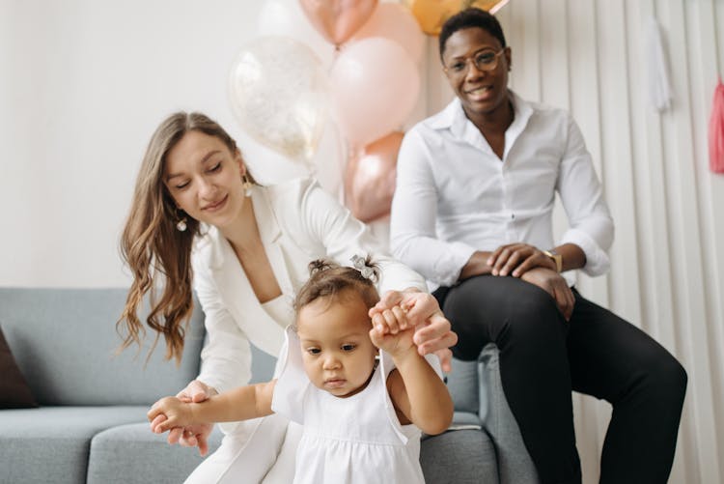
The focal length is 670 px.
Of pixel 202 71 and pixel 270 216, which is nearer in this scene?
pixel 270 216

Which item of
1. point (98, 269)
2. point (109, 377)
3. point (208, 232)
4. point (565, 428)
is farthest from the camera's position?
point (98, 269)

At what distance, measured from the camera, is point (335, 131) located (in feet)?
8.19

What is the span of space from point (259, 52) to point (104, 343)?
1.12 meters

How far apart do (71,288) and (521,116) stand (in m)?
1.70

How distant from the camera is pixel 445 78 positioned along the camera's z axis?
2.63m

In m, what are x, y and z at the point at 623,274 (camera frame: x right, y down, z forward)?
(0.99, 0.12, 2.52)

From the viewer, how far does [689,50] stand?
2.58m

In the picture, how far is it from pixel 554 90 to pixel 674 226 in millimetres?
694

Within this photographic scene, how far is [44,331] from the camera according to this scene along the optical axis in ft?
7.61

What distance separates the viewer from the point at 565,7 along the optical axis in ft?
8.55

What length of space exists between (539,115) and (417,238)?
53 cm

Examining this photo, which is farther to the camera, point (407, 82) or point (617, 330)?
point (407, 82)

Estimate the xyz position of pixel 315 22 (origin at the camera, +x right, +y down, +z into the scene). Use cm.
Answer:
(-16, -75, 229)

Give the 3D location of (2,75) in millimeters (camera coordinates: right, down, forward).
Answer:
(-1489, -688, 2758)

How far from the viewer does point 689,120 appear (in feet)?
8.40

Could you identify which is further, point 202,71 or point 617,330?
point 202,71

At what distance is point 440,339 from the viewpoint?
3.28 ft

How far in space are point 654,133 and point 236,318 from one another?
1.84 meters

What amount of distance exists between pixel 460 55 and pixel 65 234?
1828 mm

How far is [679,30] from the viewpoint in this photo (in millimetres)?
2576

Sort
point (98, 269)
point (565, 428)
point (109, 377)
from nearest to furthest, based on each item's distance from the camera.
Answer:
point (565, 428)
point (109, 377)
point (98, 269)

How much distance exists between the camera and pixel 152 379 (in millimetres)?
2223
